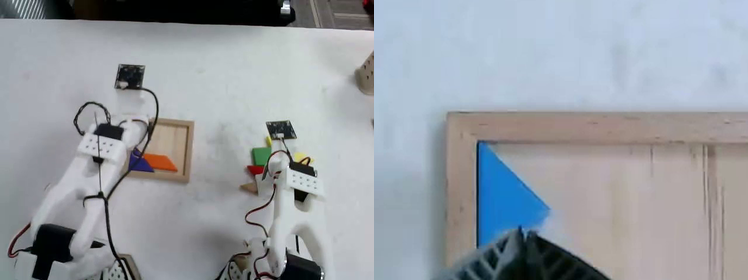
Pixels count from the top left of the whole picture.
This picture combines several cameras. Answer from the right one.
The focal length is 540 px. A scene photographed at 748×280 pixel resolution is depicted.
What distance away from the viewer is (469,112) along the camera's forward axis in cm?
15.9

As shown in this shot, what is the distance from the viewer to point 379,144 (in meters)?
0.162

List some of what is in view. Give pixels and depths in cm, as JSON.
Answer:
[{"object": "light blue triangle", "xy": [504, 197], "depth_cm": 15.7}, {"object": "tray floor", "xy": [650, 226], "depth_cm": 16.4}]

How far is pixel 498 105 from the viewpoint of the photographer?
6.54 inches

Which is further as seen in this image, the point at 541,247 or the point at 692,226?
the point at 692,226

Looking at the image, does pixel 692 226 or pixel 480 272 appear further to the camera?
pixel 692 226

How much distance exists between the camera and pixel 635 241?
163mm

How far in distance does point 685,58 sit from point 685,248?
5.9 cm

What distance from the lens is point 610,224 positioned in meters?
0.162

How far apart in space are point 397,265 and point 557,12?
91 millimetres

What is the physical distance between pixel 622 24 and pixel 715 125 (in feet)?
0.140

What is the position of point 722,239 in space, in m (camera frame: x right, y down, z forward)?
(0.049, 0.030, 0.165)

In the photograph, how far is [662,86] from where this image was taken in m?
0.171

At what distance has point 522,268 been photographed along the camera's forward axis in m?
0.121

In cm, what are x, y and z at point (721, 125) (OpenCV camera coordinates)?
(4.8, -0.4, 16.5)

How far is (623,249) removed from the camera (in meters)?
0.162

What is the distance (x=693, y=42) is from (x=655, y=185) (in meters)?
0.047
